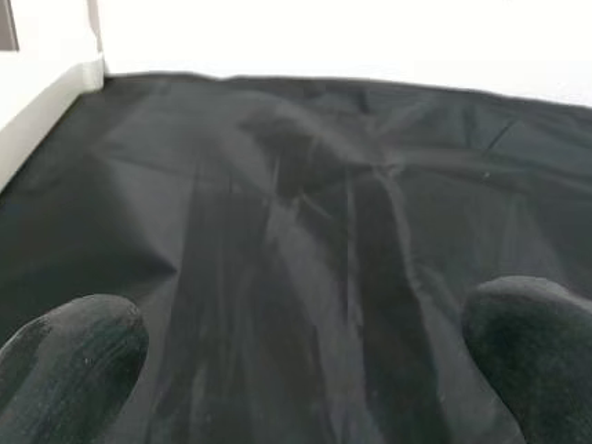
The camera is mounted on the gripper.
Q: What is the true 3D distance from pixel (543, 344) to pixel (210, 54)?
A: 549 millimeters
Q: I'm wondering how far pixel (315, 323) is from pixel (253, 352).
A: 31 millimeters
Q: i need the depth for pixel (76, 415)
A: 68 millimeters
Q: Roughly how far is pixel (25, 377) from pixel (76, 415) in the actual scene?
A: 8 millimeters
